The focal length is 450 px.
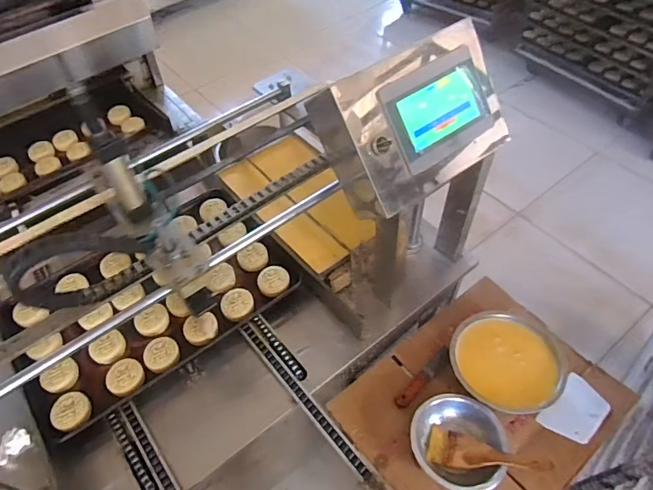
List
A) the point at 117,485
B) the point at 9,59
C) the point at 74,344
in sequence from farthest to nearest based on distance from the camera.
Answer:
the point at 9,59 → the point at 117,485 → the point at 74,344

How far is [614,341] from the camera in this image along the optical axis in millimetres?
1765

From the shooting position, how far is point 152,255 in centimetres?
75.0

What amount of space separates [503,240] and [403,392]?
49.82 inches

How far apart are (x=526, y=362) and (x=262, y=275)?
0.609 metres

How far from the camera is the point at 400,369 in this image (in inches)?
41.30

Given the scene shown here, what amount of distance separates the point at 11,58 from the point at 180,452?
119.4 centimetres

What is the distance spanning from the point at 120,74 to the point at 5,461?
1.192 meters

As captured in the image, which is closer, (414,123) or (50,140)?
(414,123)

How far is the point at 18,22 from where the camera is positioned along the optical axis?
1394 mm

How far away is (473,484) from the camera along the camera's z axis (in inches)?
34.69

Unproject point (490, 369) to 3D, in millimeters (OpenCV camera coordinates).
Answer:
(343, 262, 964)

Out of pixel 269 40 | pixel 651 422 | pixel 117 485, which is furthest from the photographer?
pixel 269 40

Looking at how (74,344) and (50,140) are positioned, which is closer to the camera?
(74,344)

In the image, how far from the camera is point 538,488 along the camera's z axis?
882mm

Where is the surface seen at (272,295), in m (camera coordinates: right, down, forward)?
(-0.120, 0.112, 0.994)

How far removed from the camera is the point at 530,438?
0.948 metres

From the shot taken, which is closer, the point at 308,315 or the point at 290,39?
the point at 308,315

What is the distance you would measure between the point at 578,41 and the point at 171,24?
216.1 cm

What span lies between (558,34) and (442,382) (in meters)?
2.248

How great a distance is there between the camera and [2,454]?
80.3cm

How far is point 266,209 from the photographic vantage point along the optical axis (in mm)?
1102

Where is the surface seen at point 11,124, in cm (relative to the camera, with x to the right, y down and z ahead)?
(-93.0, -35.4, 129.8)
